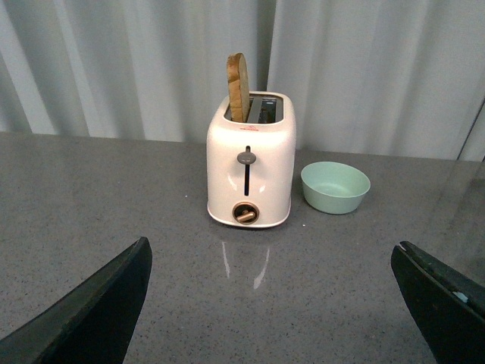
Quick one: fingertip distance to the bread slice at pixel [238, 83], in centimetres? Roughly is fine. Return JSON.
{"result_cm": 36}
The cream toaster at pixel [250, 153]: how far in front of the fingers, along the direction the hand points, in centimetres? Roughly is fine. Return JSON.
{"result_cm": 27}
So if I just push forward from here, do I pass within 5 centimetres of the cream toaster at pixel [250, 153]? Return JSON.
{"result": false}
